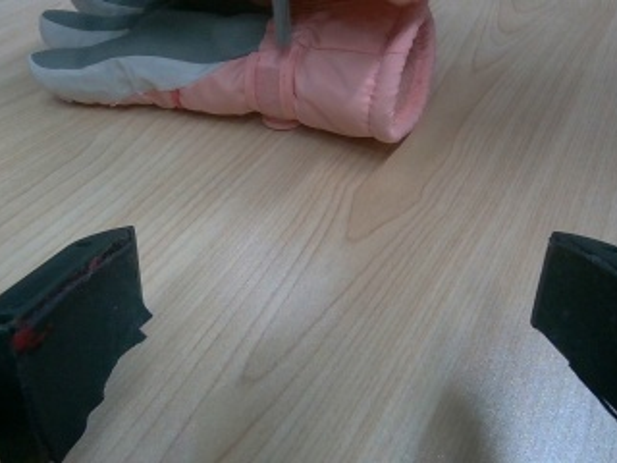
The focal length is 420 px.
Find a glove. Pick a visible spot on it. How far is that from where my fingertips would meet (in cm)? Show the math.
Where the fingertips would meet: pixel (334, 259), depth ≈ 11.4 cm
Glove: pixel (170, 56), depth ≈ 18.3 cm
Ahead = object depth − fingertip depth = 18.3 − 11.4 = 6.9 cm
Right of the fingertips ≈ -6.6 cm
Down from the fingertips ≈ -8.4 cm
Distance = √(ahead² + right² + down²) = √(6.9² + (-6.6)² + (-8.4)²) = 12.7 cm
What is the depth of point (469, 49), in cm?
22.8
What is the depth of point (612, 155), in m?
0.167
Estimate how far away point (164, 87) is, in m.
0.188
